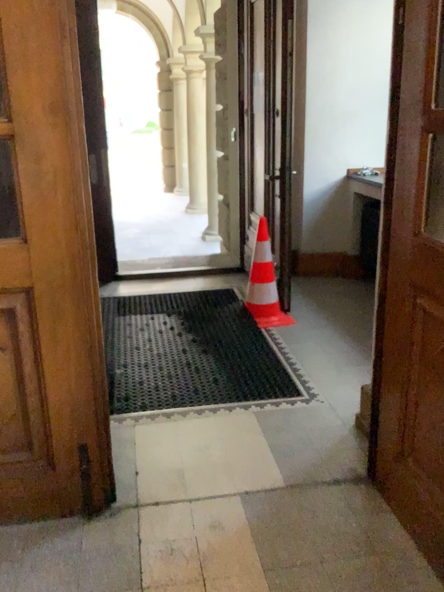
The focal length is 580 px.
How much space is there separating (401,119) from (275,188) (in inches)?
90.3

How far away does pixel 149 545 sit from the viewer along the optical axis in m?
2.04

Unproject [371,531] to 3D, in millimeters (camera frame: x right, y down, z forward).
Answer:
(534, 840, 2080)

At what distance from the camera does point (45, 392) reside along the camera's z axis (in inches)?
78.8

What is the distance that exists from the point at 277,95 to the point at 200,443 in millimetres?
2519

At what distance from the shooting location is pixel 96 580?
1.90 m

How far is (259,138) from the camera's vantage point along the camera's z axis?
13.6 feet

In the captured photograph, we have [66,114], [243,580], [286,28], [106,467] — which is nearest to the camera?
[66,114]

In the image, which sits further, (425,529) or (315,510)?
(315,510)

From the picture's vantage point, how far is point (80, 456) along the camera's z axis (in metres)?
2.11

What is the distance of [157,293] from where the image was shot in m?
4.74

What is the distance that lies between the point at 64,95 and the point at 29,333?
0.78 metres

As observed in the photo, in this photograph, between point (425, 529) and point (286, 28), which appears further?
point (286, 28)

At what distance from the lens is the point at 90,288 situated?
1953 millimetres

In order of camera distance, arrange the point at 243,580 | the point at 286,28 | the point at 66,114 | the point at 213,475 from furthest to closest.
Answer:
the point at 286,28 → the point at 213,475 → the point at 243,580 → the point at 66,114

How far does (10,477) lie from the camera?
2.09 metres

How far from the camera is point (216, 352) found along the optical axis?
3624mm

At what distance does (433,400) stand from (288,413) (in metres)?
1.15

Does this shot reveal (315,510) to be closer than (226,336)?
Yes

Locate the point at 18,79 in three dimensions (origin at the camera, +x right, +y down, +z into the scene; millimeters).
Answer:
(-598, -637, 1671)

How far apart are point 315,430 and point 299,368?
2.18 ft

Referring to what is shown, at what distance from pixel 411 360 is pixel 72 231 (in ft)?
3.96

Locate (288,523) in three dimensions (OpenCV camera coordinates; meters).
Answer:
(0.24, 0.83, 2.13)
